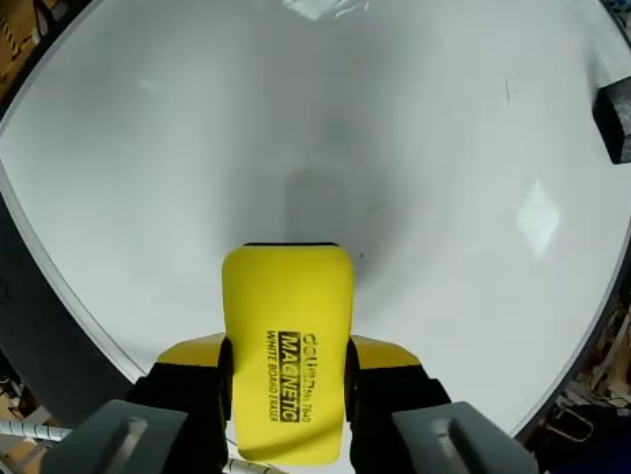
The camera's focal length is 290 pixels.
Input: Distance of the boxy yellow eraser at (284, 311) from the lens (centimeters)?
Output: 9.5 cm
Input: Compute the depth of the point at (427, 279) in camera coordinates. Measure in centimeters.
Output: 16.7 cm
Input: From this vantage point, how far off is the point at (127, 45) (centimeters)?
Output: 13.7 cm
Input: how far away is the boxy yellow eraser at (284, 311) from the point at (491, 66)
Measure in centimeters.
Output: 22.3 cm
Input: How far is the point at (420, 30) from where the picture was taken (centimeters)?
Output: 15.5 cm
